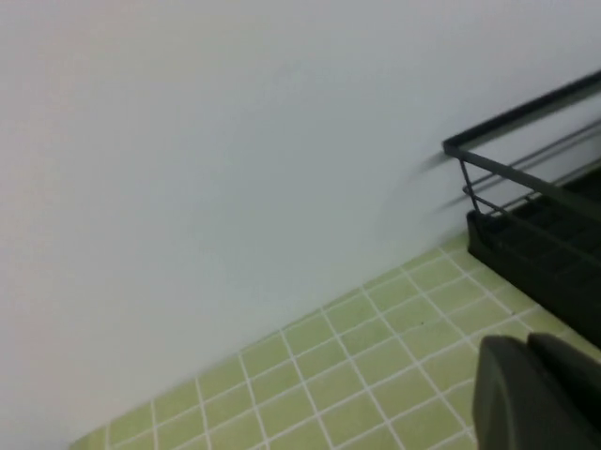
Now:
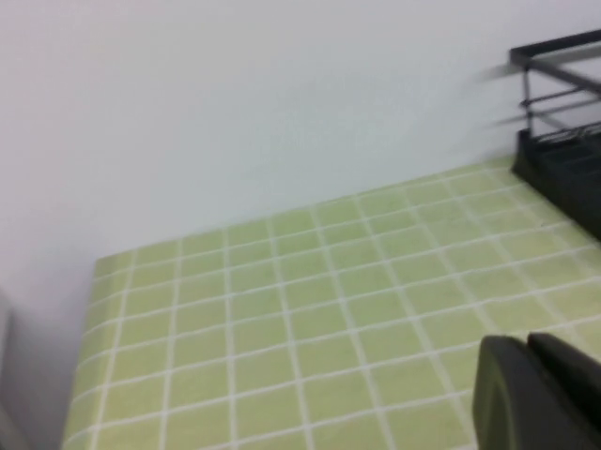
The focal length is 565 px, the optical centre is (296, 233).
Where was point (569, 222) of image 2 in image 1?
[537, 307]
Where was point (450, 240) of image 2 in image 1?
[427, 349]
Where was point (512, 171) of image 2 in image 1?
[469, 251]
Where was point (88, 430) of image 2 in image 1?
out of view
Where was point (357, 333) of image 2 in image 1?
out of view
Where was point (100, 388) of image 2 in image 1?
out of view
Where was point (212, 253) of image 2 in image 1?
[189, 412]
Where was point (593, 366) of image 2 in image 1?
on the gripper
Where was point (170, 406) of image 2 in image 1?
out of view
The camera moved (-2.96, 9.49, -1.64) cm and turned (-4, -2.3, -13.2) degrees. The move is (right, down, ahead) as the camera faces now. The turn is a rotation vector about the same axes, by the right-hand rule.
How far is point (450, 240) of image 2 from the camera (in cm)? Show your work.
Match in image 1: (427, 349)
Lens distortion: small
Corrected for the turn = (427, 349) rotated by (4, 2.3, 13.2) degrees = (424, 339)
Parallax in y = 339 − 240 = 99 px
Pixels from centre = 339 − 233 = 106 px
Depth = (focal length × move down − pixels from centre × move ahead) / parallax = (565 × 9.49 − 106 × (-1.64)) / 99 = (5361.85 − (-173.84)) / 99 = 5535.69 / 99 = 55.9 cm
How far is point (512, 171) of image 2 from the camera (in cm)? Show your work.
Match in image 1: (469, 251)
Lens distortion: small
Corrected for the turn = (469, 251) rotated by (4, 2.3, 13.2) degrees = (489, 254)
Parallax in y = 254 − 171 = 83 px
Pixels from centre = 254 − 233 = 21 px
Depth = (focal length × move down − pixels from centre × move ahead) / parallax = (565 × 9.49 − 21 × (-1.64)) / 83 = (5361.85 − (-34.44)) / 83 = 5396.29 / 83 = 65.0 cm
